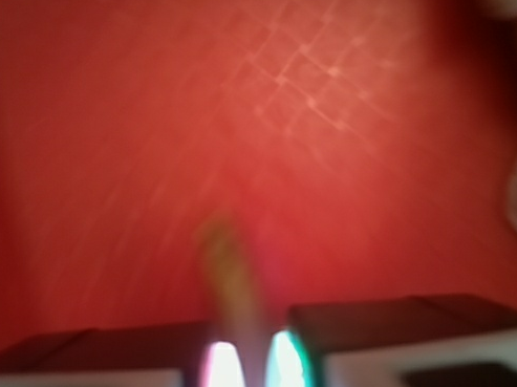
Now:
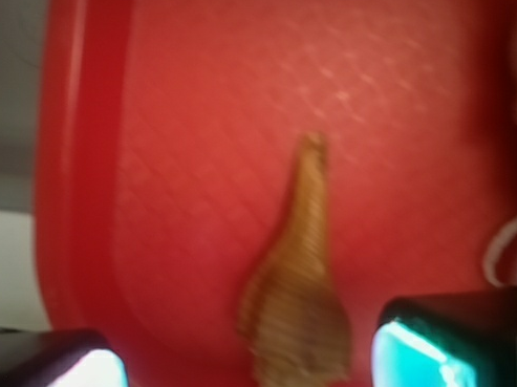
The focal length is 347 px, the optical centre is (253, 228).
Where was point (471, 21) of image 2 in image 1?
out of view
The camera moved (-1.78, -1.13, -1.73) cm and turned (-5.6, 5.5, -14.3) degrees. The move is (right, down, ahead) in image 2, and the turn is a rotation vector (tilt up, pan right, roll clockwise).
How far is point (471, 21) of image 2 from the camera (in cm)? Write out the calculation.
Match in image 1: out of view, so can't triangulate
Depth by eye ≈ 9.8 cm
